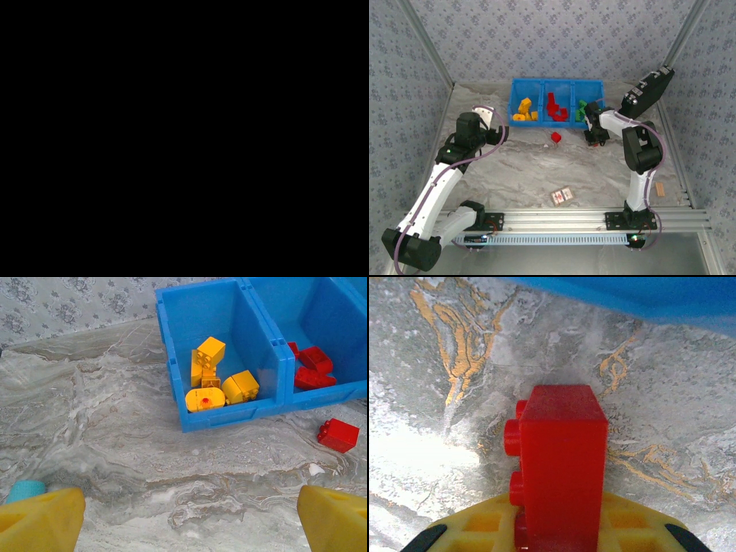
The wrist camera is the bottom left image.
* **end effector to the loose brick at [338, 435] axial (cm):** 21.1
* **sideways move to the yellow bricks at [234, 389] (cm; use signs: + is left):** -6.8
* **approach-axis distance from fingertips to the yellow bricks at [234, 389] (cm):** 25.5
